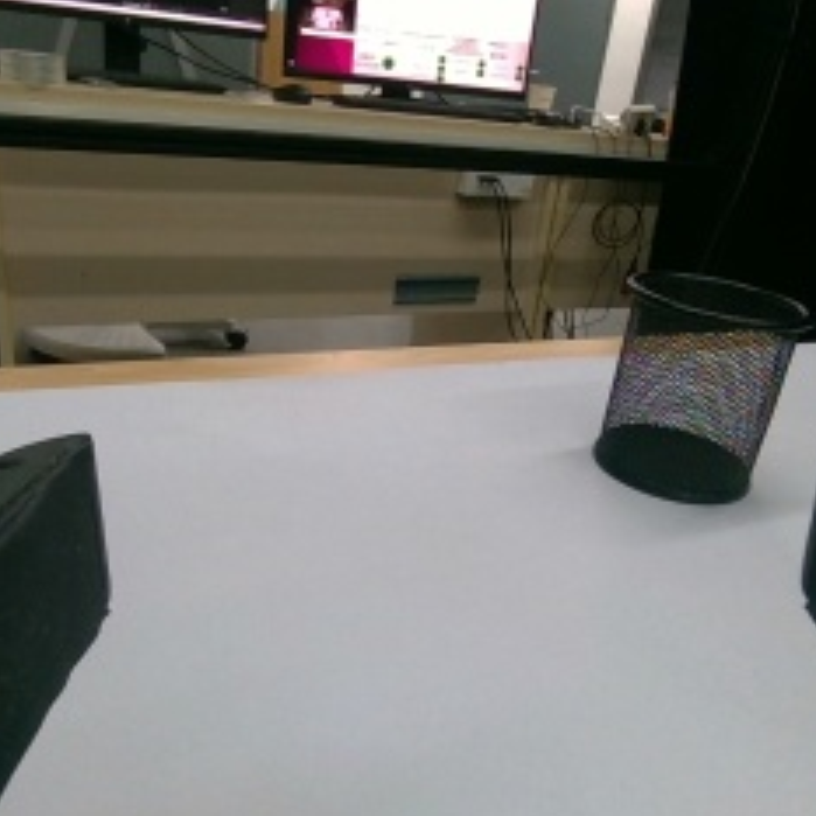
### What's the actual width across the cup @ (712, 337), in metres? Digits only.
0.076

